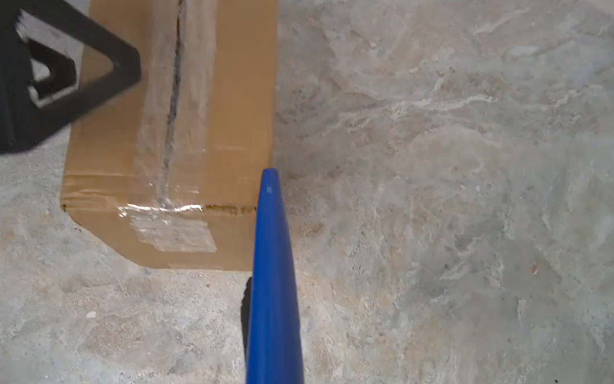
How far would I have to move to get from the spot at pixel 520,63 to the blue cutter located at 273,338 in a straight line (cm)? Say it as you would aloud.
fifty-one centimetres
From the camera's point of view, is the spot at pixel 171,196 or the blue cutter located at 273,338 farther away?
the spot at pixel 171,196
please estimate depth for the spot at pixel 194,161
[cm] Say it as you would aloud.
twenty-four centimetres
